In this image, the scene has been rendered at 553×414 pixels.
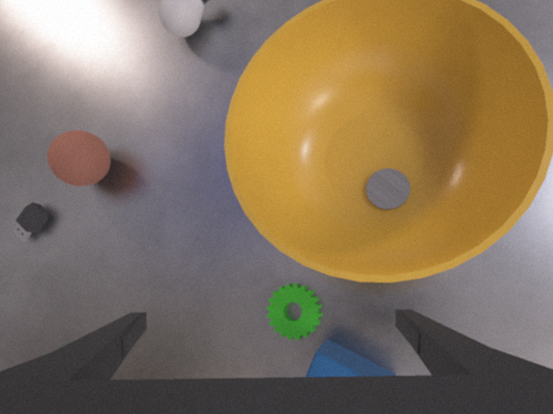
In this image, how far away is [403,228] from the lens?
7.82 inches

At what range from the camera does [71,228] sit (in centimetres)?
27.3

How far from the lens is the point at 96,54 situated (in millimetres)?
302

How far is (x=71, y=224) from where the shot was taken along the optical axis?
274 millimetres

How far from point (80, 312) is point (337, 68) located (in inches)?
9.48

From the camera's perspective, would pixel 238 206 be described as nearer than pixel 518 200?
No

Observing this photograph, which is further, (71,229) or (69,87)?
(69,87)

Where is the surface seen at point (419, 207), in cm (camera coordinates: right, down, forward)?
(8.1, 0.0, 20.3)

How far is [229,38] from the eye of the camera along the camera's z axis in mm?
268

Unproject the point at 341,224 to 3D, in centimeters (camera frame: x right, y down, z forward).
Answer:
(3.8, 1.0, 21.0)

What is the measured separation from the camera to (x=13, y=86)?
0.321m

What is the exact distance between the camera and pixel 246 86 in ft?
0.635

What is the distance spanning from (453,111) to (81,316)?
0.907ft

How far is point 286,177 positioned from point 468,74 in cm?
11.2

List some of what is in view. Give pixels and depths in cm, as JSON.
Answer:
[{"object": "bulb", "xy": [181, 14], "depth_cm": 25.4}, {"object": "bowl", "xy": [399, 112], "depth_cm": 21.8}, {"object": "gear", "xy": [282, 315], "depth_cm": 21.0}, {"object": "coin", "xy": [388, 188], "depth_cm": 20.9}, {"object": "ball", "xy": [78, 158], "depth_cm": 24.1}, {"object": "plug", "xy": [30, 220], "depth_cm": 27.2}]

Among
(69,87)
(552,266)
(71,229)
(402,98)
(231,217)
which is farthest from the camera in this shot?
(69,87)

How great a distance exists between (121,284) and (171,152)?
3.94 inches

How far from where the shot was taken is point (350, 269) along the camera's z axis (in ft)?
0.553
